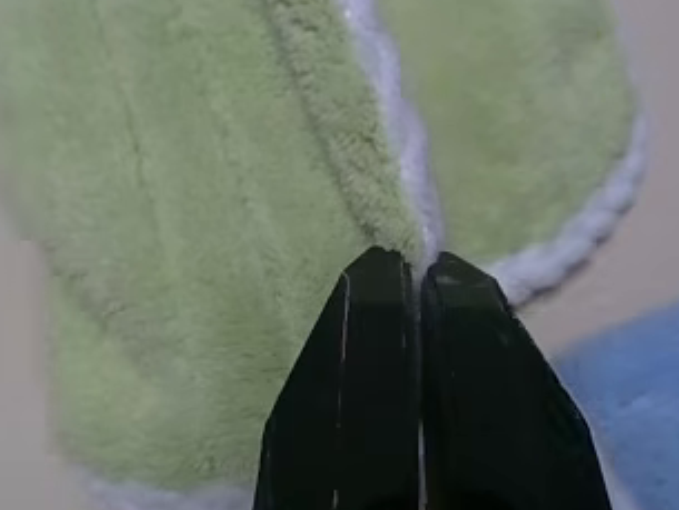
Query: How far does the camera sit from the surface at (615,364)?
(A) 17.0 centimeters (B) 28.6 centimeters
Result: A
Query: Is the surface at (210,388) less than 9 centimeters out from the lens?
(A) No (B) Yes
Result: A
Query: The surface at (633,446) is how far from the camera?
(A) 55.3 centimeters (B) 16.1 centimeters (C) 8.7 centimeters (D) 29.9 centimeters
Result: B
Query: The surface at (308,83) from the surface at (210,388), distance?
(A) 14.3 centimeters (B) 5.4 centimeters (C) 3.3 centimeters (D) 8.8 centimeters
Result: B
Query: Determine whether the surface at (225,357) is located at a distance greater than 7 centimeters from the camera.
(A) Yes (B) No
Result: A
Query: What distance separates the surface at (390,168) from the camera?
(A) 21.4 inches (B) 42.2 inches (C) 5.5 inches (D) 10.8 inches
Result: C
